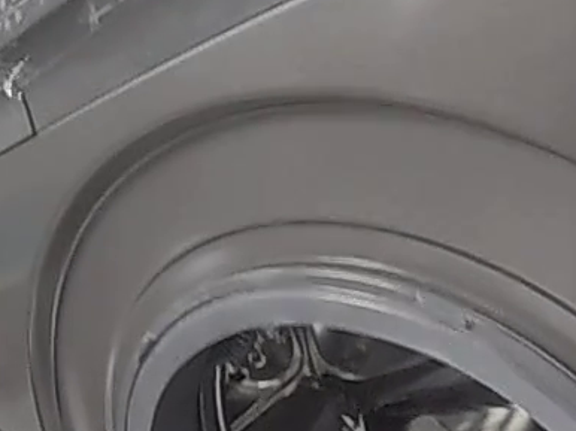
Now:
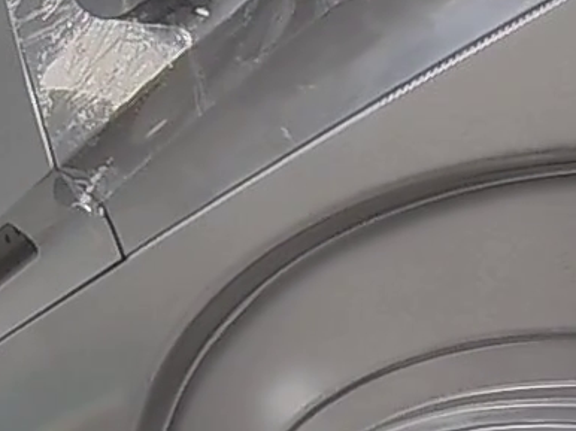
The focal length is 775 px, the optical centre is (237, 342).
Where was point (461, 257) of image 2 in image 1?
[271, 159]
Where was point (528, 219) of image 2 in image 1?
[315, 138]
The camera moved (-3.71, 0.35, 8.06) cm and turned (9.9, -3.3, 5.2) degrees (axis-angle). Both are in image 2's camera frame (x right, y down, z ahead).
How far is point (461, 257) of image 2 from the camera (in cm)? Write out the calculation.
Match in image 1: (271, 159)
Lens distortion: too large to triangulate
Estimated depth ≈ 21.0 cm
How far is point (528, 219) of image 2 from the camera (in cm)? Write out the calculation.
Match in image 1: (315, 138)
Lens distortion: too large to triangulate
Estimated depth ≈ 19.2 cm
